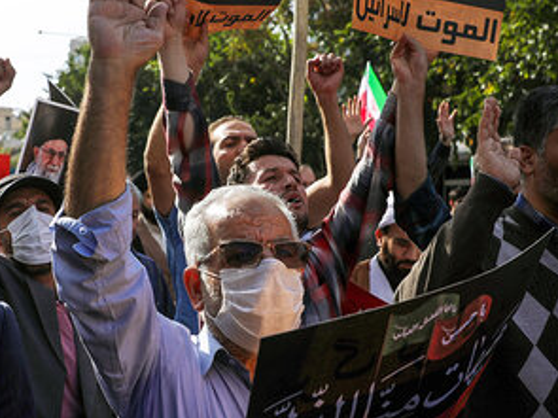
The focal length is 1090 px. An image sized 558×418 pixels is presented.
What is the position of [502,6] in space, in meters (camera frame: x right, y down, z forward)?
(1.11, -1.01, 5.55)

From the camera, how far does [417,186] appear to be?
3.73m

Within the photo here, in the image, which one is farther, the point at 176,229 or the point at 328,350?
the point at 176,229

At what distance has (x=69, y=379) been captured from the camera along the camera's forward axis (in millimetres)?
4427

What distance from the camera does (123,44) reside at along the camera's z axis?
2.49 metres

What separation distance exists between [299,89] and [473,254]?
673cm

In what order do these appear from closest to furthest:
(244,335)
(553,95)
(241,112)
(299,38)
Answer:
(244,335)
(553,95)
(299,38)
(241,112)

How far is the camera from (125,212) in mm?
2311

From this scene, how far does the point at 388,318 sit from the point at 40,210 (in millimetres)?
2963

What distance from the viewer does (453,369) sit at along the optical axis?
2.52 metres

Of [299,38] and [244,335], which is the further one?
[299,38]

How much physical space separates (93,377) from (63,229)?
220 cm

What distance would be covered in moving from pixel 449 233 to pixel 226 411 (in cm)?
118

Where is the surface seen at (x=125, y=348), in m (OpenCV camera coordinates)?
(-0.33, 0.30, 2.34)

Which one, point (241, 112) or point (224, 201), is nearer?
point (224, 201)

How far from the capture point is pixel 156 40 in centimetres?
253

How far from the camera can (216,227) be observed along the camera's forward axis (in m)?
2.72

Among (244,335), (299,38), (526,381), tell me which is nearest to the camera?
(244,335)

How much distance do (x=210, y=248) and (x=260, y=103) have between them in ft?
78.9

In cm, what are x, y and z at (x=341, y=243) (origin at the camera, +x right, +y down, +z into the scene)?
(20, 11, 347)

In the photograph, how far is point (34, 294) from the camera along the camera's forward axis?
4.36 m

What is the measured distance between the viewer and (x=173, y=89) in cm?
371

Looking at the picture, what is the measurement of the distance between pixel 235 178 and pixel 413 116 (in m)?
1.11
